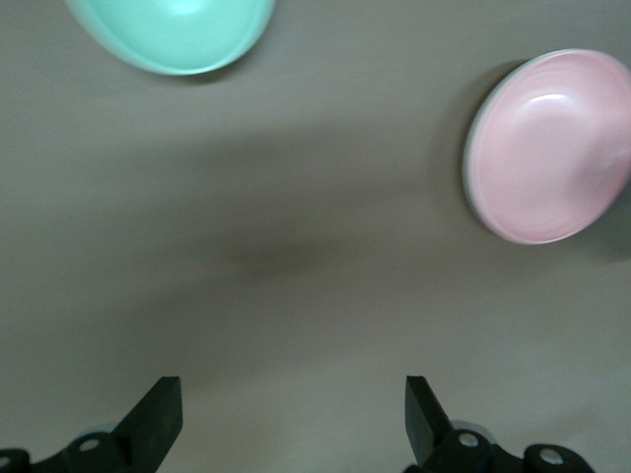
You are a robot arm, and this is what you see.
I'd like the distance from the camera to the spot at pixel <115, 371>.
Around 41.0 centimeters.
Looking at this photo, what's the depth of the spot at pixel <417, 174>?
Maybe 40.3 centimeters.
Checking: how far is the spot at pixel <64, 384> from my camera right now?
I'd estimate 40.4 centimeters.
